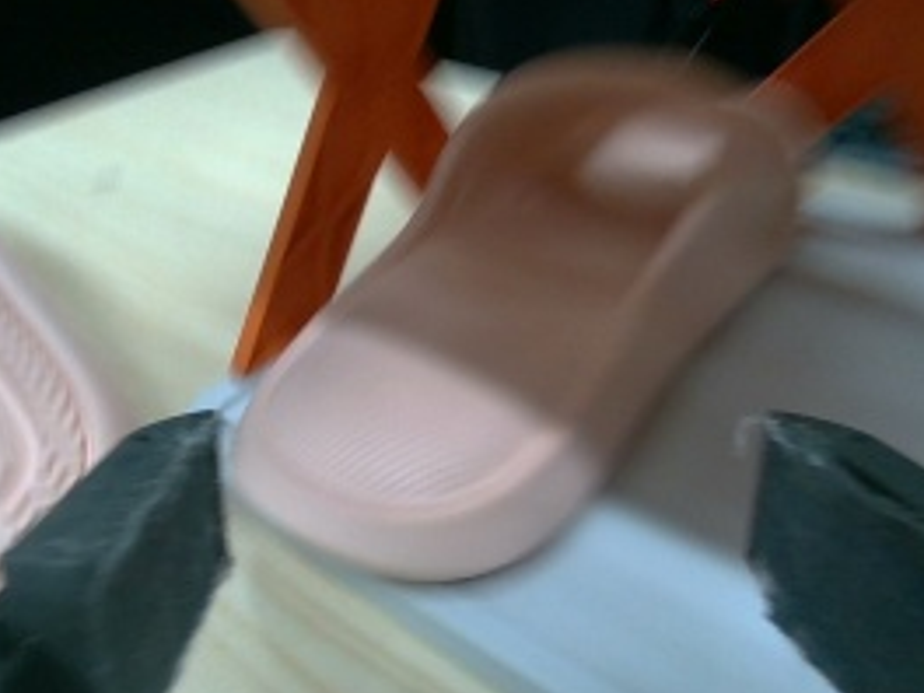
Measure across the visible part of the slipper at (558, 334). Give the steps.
Actual span ≈ 9.1 cm
Edge pixels: (414, 218), (646, 404)
Span in the image = √((646 - 414)² + (404 - 218)²) = 297 px
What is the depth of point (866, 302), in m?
0.262
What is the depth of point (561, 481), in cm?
17.8
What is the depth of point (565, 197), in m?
0.261
